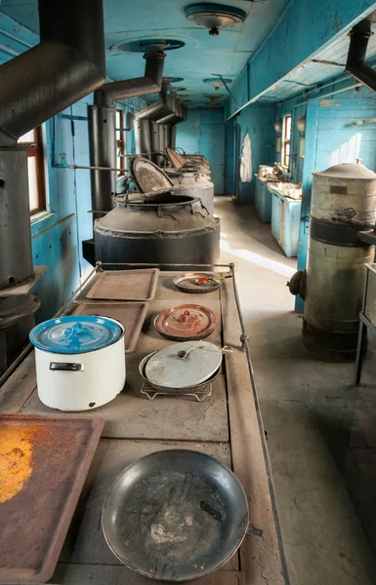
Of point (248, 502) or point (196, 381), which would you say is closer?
point (248, 502)

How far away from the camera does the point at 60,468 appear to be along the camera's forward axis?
1.56 metres

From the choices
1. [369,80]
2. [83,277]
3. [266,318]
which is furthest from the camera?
[83,277]

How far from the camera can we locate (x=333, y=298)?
4863mm

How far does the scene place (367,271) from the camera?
12.3 feet

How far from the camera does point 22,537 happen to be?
1304 millimetres

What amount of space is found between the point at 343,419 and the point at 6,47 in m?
4.35

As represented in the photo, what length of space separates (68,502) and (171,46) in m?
6.00

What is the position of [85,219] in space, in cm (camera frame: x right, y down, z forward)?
(-156, -111, 720)

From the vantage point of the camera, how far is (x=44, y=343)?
182cm

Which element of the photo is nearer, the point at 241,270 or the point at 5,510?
the point at 5,510

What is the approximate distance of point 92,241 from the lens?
19.9 ft

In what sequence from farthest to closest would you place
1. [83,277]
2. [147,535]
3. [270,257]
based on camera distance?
[270,257], [83,277], [147,535]

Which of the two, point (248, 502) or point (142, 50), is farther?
point (142, 50)

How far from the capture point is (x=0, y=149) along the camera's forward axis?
261 cm

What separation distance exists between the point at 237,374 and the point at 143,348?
55cm

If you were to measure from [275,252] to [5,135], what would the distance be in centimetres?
714

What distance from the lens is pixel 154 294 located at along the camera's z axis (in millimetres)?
3188

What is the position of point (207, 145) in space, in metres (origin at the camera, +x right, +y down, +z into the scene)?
(0.77, -5.79, 18.67)

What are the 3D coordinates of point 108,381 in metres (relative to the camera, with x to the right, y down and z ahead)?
(-0.32, 0.36, 1.90)

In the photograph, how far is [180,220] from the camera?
170 inches

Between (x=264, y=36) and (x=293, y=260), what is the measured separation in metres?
4.19

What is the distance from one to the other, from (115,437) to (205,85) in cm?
1040
